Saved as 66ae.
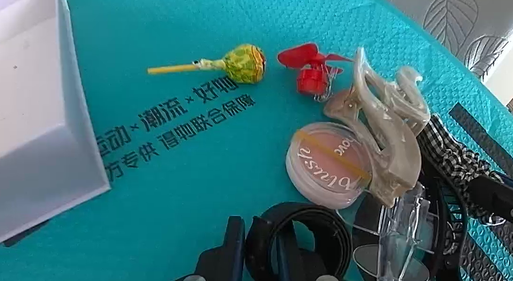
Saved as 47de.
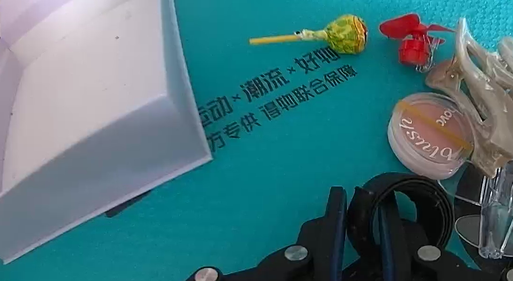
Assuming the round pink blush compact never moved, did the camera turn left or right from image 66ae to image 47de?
left
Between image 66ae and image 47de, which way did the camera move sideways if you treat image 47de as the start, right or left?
right
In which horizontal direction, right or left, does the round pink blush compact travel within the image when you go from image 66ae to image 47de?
right
